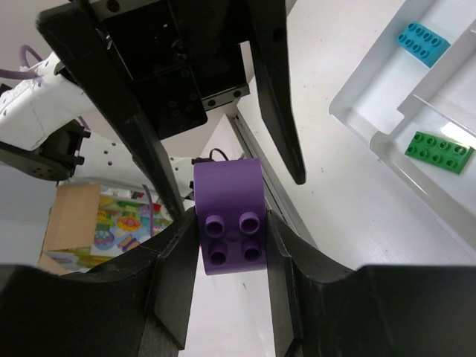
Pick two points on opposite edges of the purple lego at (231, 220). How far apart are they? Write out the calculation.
True size ≈ 5.3 cm
Edge pixels: (226, 160), (236, 271)
Size in the image = √((236 - 226)² + (271 - 160)²) = 111 px
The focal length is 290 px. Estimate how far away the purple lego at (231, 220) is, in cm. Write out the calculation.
Distance = focal length × true size / size in the image = 290 × 5.3 / 111 = 13.8 cm
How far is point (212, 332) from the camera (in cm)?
64.0
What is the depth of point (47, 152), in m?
0.41
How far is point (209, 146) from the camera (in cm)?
87.4
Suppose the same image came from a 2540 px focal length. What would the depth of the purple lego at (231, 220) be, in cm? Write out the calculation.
Distance = focal length × true size / size in the image = 2540 × 5.3 / 111 = 121.3 cm
